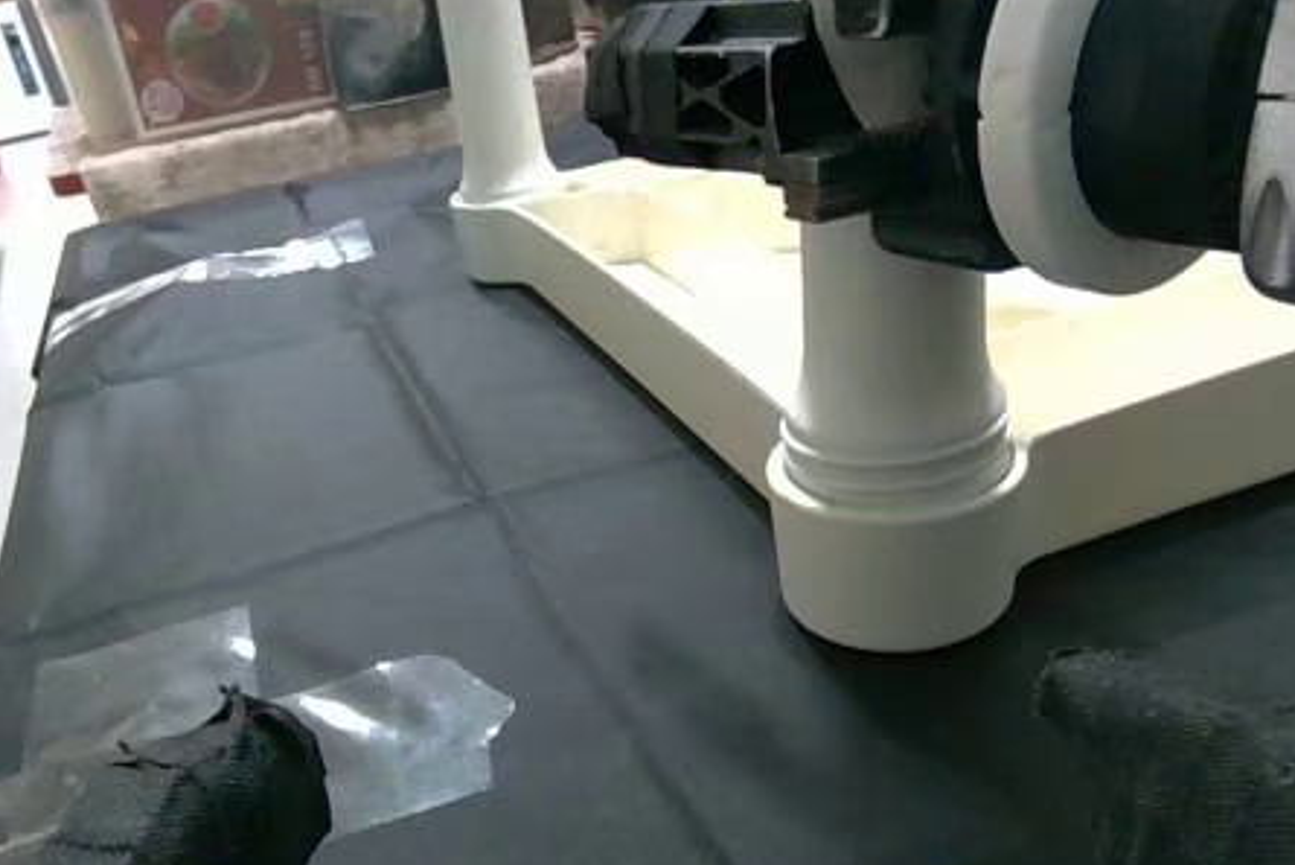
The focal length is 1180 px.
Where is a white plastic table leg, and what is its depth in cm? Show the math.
Position in the image: (897, 342)
Opposite edges: (781, 433), (1014, 433)
Size in the image = 1014 − 781 = 233 px
True size ≈ 5.0 cm
Depth = focal length × true size ÷ size in the image = 1180 × 5.0 ÷ 233 = 25.3 cm
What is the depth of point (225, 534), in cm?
37.2
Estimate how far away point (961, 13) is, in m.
0.164
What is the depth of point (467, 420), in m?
0.413
